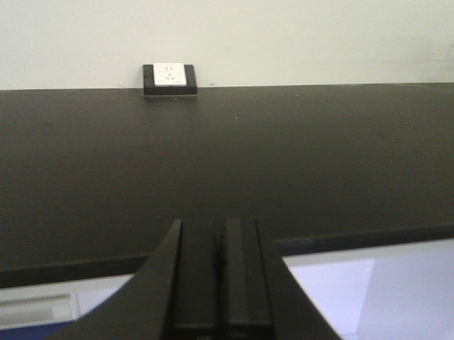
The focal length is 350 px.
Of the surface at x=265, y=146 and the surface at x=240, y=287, the surface at x=265, y=146 is lower.
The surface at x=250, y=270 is 18.8 cm above the countertop.
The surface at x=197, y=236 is 18.4 cm above the countertop.
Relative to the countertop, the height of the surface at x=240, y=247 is 18.7 cm.
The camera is 25.1 cm above the countertop.
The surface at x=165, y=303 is 19.2 cm above the countertop.
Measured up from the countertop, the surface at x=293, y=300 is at 19.0 cm.
